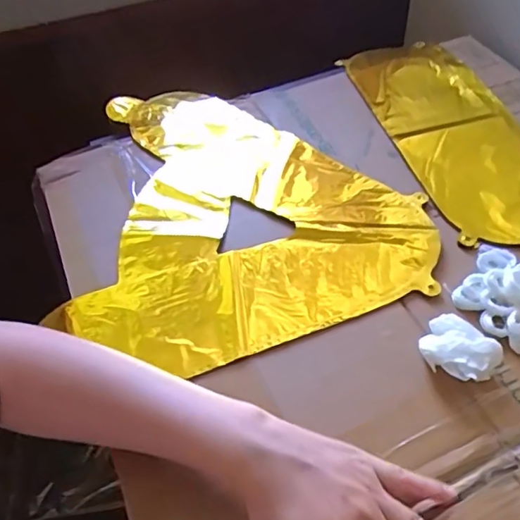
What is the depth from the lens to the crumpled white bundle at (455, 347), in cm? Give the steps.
Opposite edges: (428, 321), (498, 366)
Physical size parallel to the image plane ≈ 6.1 cm
Apparent size = sqrt((498 - 428)^2 + (366 - 321)^2) = 83 px
Focal length ≈ 540 px
Depth = focal length * physical size / apparent size = 540 * 6.1 / 83 = 39.7 cm
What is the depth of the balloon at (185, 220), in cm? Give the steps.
Opposite edges: (79, 295), (440, 293)
Physical size parallel to the image plane ≈ 35.2 cm
Apparent size = sqrt((440 - 79)^2 + (295 - 293)^2) = 361 px
Depth = focal length * physical size / apparent size = 540 * 35.2 / 361 = 52.7 cm
